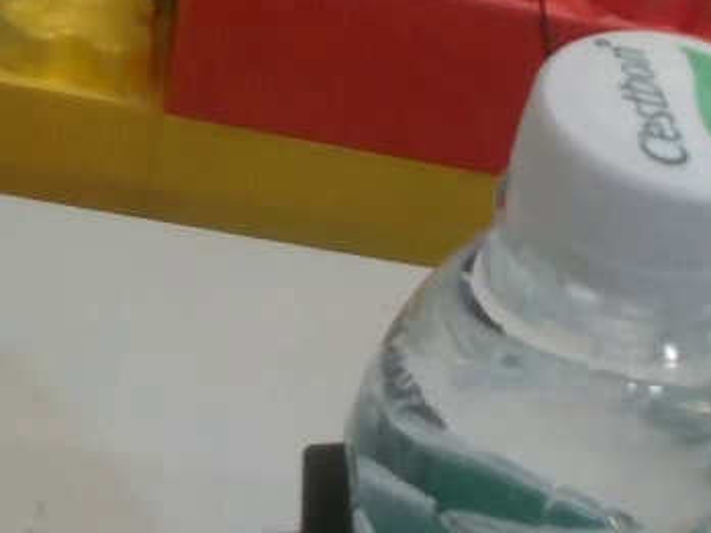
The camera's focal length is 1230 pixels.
What's the distance from my viewpoint to pixel [184, 419]? Tell me briefly.
The camera depth at pixel [184, 419] is 0.598 m.
Find the depth of pixel [485, 160]. Tell me briefly.
The photo places pixel [485, 160] at a depth of 1.022 m.
So which is further, pixel [88, 248] or pixel [258, 109]? Answer in a sentence.
Given pixel [88, 248] and pixel [258, 109], the farther one from the lens is pixel [258, 109].
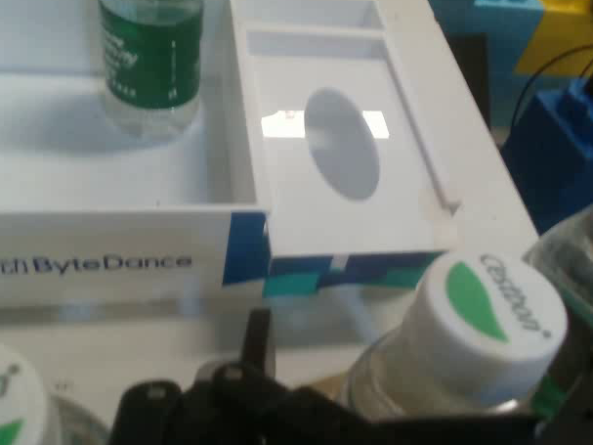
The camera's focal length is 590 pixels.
What's the distance from my viewpoint to pixel [284, 232]? Tell me briefly.
The camera depth at pixel [284, 232] is 0.283 m.
Find the depth of pixel [583, 1]. Tell me briefly.
The photo places pixel [583, 1] at a depth of 1.183 m.
So which is further, pixel [119, 229] or pixel [568, 171]? Answer in a sentence.
Given pixel [119, 229] and pixel [568, 171], the farther one from the lens is pixel [568, 171].
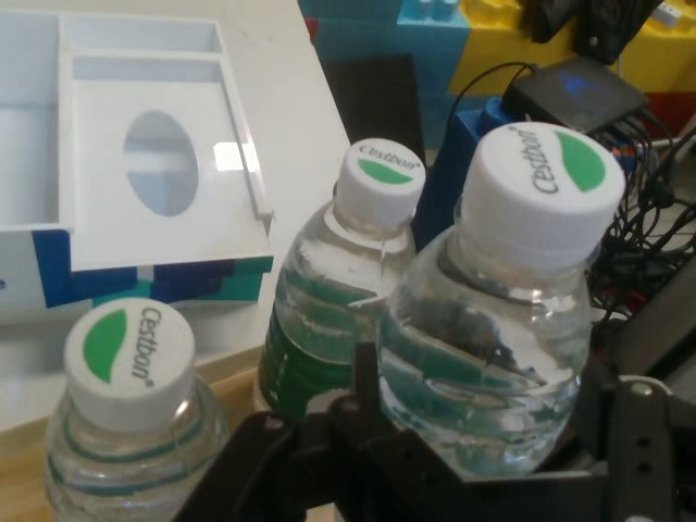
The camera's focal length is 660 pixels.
What's the distance from my viewpoint to pixel [625, 230]? Tell me briefly.
The camera depth at pixel [625, 230] is 1.059 m.
Find the depth of pixel [671, 25]. Tell me briefly.
The photo places pixel [671, 25] at a depth of 1.456 m.
So which is further, pixel [338, 358] or pixel [164, 468]? Answer in a sentence.
Given pixel [338, 358] and pixel [164, 468], the farther one from the lens is pixel [338, 358].
